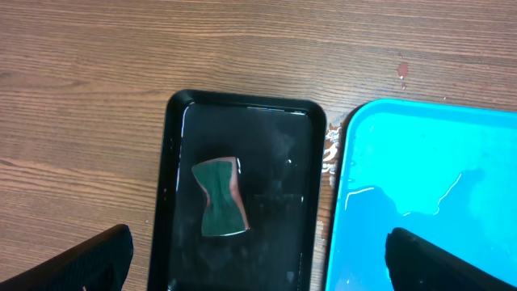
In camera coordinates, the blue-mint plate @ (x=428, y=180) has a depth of 32 cm.
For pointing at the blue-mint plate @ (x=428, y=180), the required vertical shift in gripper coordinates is down.
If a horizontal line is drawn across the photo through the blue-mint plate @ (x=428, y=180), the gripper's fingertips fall below it.
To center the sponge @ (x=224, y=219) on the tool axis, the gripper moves 4 cm left and 14 cm down.
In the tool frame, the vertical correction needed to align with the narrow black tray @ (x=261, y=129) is 6 cm down.
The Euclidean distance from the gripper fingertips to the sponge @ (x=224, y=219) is 22 cm.
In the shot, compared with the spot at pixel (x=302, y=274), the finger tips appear higher.
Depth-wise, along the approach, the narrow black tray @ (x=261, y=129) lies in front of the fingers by 24 cm.
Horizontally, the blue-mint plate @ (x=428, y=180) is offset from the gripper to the right.
